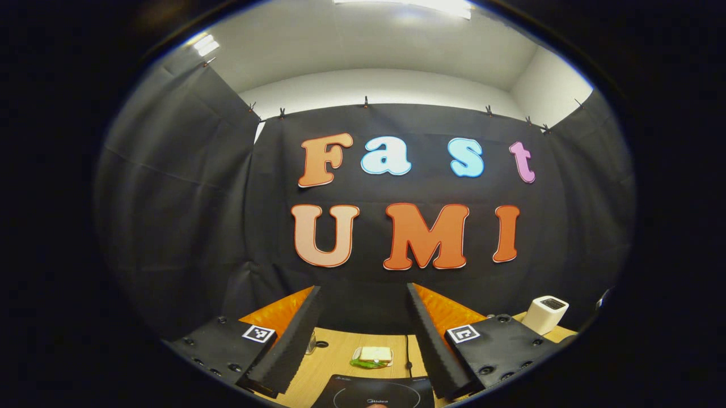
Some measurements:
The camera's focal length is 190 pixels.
### What's the camera depth reading for the spot at (433, 123)? Roughly is fine.
Relative to the camera, the spot at (433, 123) sits at a depth of 0.78 m.

### Depth to the spot at (319, 195), please. Roughly is fine.
The camera sees the spot at (319, 195) at a depth of 0.77 m.

### Which sits closer to the camera, the spot at (330, 249) or the spot at (382, 109), in this frame?
The nearer to the camera, of the spot at (330, 249) and the spot at (382, 109), is the spot at (330, 249).

### Please identify which of the spot at (447, 279) and the spot at (418, 145) is nearest the camera.
Of the spot at (418, 145) and the spot at (447, 279), the one nearer the lens is the spot at (447, 279).

### How far apart, point to point, are the spot at (433, 123) and the spot at (447, 279)? Roughly is fine.
Straight-line distance, the spot at (433, 123) to the spot at (447, 279): 0.83 m.

